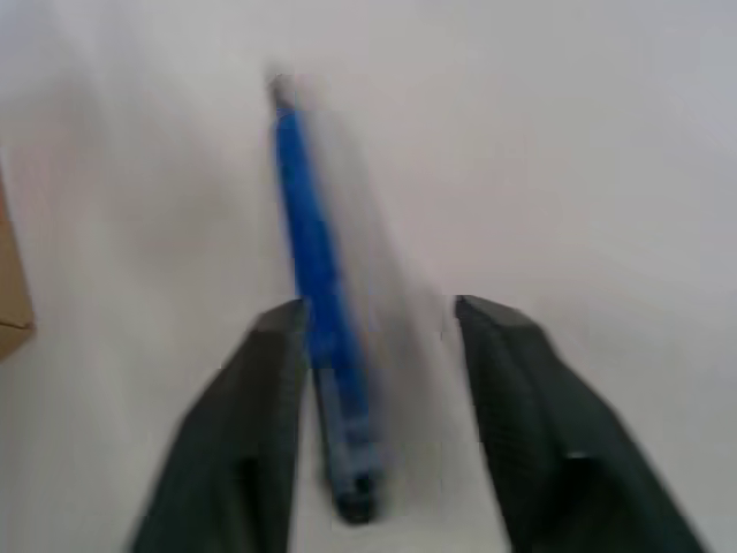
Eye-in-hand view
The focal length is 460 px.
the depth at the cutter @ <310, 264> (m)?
0.108 m

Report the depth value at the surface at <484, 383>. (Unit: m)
0.082 m

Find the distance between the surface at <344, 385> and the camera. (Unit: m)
0.100 m

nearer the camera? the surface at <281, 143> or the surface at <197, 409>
The surface at <197, 409>

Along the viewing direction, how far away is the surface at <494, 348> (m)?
0.076 m

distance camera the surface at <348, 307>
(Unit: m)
0.115 m

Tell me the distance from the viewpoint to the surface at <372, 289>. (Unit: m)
0.119 m

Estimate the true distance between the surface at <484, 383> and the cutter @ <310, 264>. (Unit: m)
0.048 m

